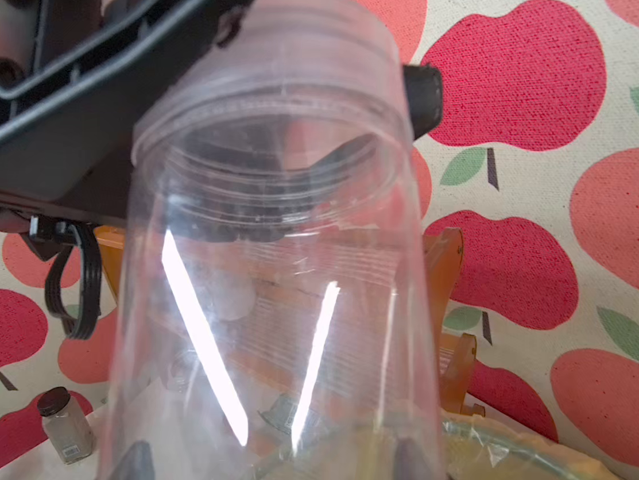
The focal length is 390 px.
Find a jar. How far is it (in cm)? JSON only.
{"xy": [68, 429], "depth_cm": 58.1}
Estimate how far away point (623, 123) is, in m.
0.34
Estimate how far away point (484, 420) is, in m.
0.21
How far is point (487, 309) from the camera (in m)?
0.50
